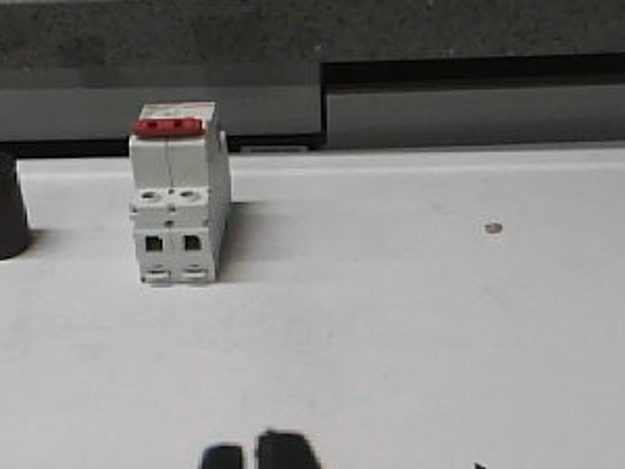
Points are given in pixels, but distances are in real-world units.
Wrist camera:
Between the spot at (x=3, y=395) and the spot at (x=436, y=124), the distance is 11.3 in.
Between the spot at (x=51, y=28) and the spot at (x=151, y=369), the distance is 8.5 in.
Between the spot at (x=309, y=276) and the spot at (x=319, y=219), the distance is 2.0 in.
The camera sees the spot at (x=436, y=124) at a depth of 22.8 in.
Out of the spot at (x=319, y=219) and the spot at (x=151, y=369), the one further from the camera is the spot at (x=319, y=219).
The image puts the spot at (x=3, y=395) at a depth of 15.9 in.
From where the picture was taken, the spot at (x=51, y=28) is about 21.1 in away.
